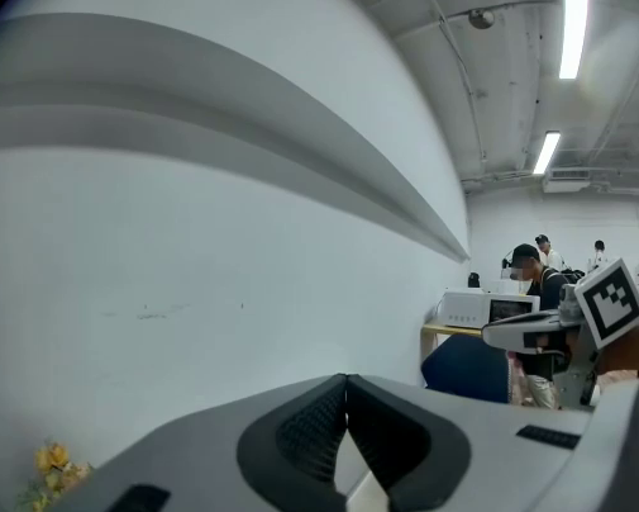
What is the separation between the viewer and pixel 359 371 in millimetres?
645

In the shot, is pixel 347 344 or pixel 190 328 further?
pixel 347 344

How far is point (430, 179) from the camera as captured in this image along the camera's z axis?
99.8 centimetres

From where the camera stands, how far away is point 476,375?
1.764 feet

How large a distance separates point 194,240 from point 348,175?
0.550 m

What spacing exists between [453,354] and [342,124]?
985 millimetres

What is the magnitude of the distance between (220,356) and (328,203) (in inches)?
19.80

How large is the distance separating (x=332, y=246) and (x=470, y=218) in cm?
446.1

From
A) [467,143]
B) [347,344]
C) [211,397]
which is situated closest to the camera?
[211,397]

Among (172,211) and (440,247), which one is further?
(440,247)

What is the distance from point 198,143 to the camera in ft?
1.120

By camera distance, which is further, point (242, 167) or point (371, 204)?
point (371, 204)

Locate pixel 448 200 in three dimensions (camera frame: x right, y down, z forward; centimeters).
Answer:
(111.9, -52.0, 146.3)

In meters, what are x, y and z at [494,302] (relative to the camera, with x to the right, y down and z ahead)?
(1.079, 0.256, 0.882)

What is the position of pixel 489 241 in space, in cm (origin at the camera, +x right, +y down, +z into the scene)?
(358.5, -43.0, 321.3)

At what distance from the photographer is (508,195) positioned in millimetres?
2970

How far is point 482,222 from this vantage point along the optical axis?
332.6 cm

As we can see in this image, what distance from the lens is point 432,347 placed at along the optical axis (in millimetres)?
1411

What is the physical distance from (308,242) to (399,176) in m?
0.446

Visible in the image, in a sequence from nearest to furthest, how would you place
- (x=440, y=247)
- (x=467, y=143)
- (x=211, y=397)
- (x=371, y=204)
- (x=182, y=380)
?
(x=182, y=380) → (x=211, y=397) → (x=371, y=204) → (x=440, y=247) → (x=467, y=143)

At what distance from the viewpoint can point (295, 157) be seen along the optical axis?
51.6 cm

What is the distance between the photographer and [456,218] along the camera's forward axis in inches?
69.08

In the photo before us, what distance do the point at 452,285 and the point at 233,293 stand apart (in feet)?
8.589
